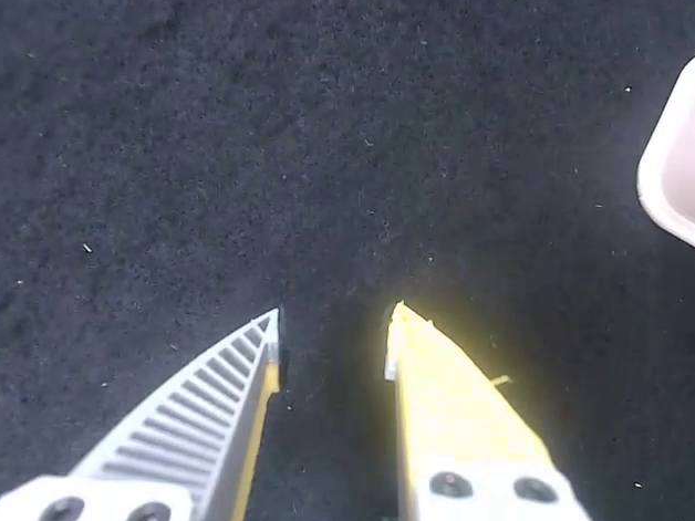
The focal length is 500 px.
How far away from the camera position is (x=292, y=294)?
0.161 metres

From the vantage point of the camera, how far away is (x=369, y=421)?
163 millimetres

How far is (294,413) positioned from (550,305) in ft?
0.305

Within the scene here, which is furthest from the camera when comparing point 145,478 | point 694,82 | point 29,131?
point 694,82

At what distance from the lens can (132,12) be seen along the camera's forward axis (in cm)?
15.9

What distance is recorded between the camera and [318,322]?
0.162 meters

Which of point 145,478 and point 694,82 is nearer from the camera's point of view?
point 145,478

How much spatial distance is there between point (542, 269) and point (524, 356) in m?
0.030

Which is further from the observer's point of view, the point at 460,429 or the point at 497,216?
the point at 497,216

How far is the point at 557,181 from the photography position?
0.583 ft

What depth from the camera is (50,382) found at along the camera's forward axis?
14.9 centimetres

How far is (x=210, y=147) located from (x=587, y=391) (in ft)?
0.487

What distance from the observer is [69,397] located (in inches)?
5.91

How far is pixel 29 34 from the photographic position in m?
0.153

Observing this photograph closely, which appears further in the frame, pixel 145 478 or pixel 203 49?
pixel 203 49

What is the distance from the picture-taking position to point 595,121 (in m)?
0.181

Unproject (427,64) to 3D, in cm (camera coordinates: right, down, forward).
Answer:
(2.8, -6.7, 17.4)

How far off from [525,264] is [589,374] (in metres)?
0.043

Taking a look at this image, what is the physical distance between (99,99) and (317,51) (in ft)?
0.234

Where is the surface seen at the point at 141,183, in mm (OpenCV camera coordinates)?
(-65, -24, 156)

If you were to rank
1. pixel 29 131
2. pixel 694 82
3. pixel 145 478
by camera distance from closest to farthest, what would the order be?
pixel 145 478 < pixel 29 131 < pixel 694 82

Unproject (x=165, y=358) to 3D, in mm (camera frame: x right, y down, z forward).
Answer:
(-56, 30, 154)

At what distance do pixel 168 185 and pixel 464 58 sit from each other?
10.9 centimetres
